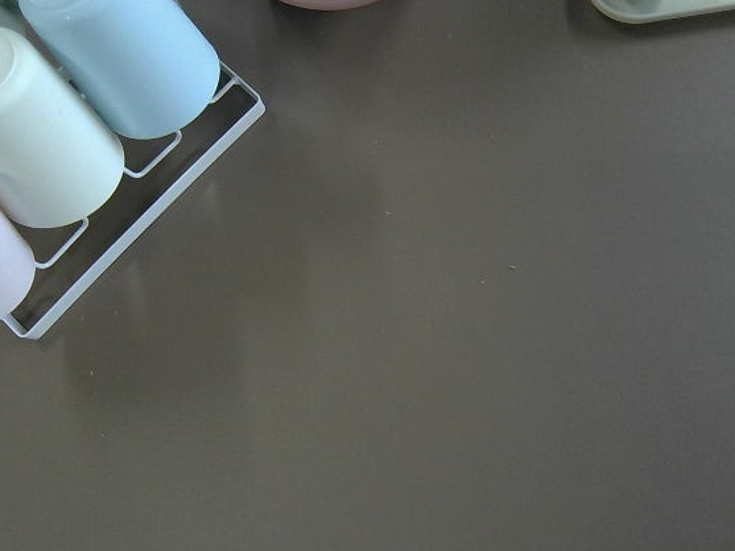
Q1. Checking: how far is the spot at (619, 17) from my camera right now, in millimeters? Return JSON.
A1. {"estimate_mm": 420}

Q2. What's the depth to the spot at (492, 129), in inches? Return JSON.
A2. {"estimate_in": 16.5}

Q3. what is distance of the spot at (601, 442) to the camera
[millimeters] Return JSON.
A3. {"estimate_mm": 371}

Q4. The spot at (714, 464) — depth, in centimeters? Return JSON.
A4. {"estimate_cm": 36.3}

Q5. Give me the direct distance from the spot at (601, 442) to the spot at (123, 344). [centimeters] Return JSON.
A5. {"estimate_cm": 31.2}

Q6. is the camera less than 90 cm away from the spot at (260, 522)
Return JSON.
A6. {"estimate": true}

